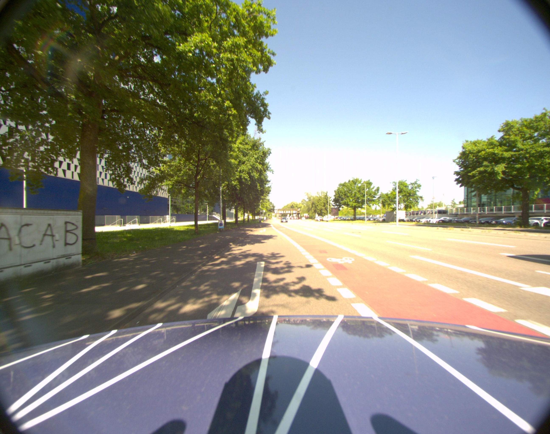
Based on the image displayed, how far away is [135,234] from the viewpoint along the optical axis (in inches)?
557

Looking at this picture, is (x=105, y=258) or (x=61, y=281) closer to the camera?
(x=61, y=281)

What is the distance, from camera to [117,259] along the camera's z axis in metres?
6.99

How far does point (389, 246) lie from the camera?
988 centimetres

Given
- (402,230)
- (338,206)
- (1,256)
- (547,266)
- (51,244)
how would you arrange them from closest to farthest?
(1,256), (51,244), (547,266), (402,230), (338,206)

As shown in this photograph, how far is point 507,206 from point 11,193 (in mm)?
66495

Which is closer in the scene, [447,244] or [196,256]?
[196,256]

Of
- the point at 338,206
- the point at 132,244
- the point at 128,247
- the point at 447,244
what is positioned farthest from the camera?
the point at 338,206

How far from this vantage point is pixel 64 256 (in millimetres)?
4983

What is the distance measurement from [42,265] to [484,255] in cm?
1352

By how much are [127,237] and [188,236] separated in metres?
3.85

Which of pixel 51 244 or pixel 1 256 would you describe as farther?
pixel 51 244

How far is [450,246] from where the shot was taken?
937 cm

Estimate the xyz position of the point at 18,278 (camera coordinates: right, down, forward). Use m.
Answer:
(-5.41, 1.25, 4.05)

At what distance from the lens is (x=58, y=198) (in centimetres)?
1827

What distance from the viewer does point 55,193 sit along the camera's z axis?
59.1 ft

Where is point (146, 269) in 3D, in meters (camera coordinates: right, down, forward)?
(-4.04, 1.56, 6.00)

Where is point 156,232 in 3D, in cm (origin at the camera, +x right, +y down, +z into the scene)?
(-1051, 115, 1700)

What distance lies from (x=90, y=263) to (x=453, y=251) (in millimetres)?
13606

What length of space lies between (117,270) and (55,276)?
3.96 ft

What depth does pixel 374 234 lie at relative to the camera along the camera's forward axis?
15.6 metres

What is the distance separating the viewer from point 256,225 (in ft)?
122

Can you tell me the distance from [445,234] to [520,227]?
14.7 metres
